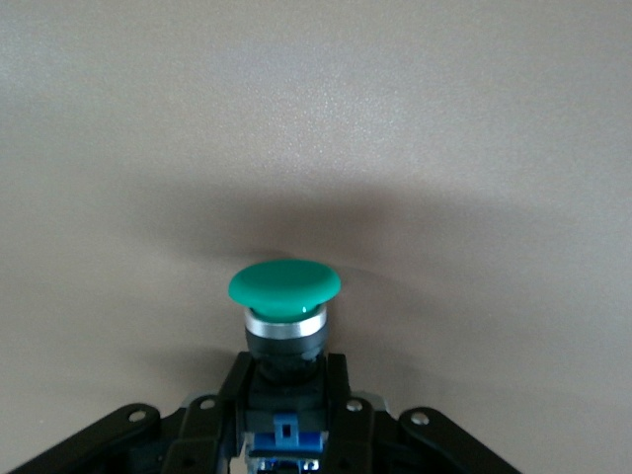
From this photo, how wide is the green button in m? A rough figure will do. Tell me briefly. I'd estimate 0.04 m.
